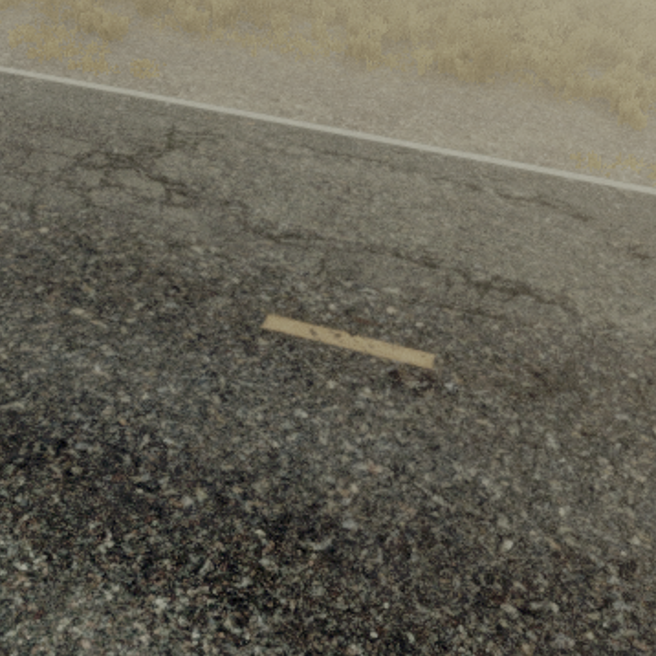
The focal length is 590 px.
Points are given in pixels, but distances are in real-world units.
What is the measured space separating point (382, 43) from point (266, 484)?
8458 millimetres

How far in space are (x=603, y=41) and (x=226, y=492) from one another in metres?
10.2

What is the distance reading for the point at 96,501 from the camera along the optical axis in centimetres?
449

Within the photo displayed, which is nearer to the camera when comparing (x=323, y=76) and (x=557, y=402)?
(x=557, y=402)

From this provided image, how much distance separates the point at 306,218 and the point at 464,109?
147 inches

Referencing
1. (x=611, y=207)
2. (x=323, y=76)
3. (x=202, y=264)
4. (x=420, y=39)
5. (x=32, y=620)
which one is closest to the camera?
(x=32, y=620)

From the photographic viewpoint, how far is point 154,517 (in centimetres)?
441

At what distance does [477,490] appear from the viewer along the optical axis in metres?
4.55

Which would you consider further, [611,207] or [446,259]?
[611,207]

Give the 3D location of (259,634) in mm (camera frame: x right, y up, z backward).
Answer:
(-461, -2086, -3900)

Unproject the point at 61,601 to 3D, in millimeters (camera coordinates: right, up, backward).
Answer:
(-1847, -1910, -4035)

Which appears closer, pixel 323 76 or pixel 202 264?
pixel 202 264

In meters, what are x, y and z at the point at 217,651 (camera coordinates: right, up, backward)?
(-0.73, -2.16, -3.84)

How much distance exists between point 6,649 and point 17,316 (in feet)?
9.82

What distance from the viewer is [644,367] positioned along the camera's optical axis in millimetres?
5361

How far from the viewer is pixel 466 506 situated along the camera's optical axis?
4.46 m

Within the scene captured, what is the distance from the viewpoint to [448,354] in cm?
542

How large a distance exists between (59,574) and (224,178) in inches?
186

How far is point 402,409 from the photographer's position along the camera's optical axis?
502 cm

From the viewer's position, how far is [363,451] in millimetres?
4757

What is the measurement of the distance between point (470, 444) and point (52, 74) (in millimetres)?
8446

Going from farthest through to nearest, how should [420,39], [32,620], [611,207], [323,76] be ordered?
1. [420,39]
2. [323,76]
3. [611,207]
4. [32,620]

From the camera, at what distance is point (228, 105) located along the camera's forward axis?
8698mm
